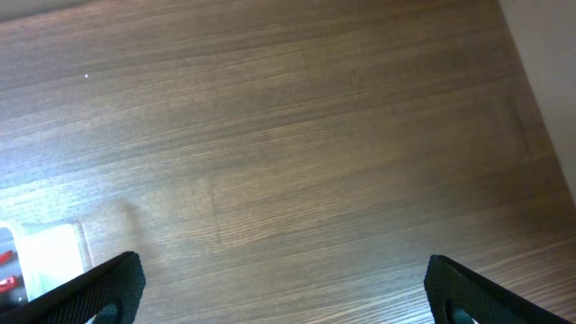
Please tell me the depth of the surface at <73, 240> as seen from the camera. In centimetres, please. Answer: 37.4cm
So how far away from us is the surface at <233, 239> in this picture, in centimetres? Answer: 38.4cm
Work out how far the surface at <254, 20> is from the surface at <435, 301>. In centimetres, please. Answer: 42.4cm
